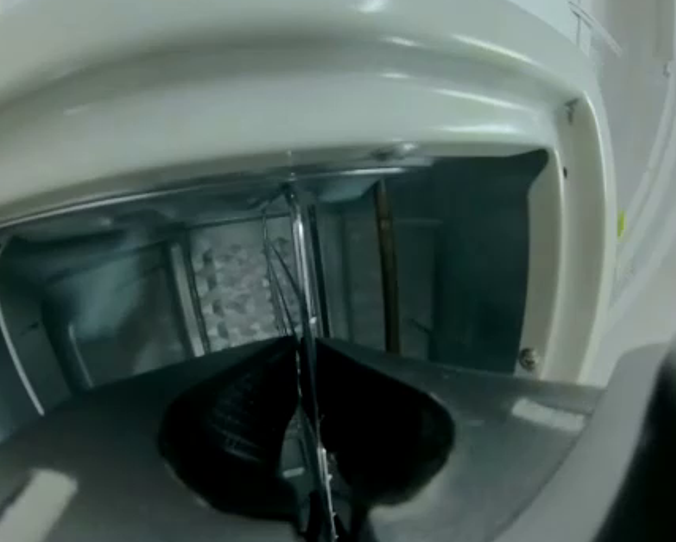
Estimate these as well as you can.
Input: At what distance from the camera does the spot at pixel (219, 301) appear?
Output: 0.259 m
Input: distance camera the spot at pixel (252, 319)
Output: 0.276 m
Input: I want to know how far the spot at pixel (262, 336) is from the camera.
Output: 0.284 m
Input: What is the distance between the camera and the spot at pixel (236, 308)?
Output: 0.267 m
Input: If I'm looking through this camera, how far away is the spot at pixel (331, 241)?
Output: 0.238 m
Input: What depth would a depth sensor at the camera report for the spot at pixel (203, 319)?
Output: 0.256 m
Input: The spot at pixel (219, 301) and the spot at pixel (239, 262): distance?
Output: 0.054 m
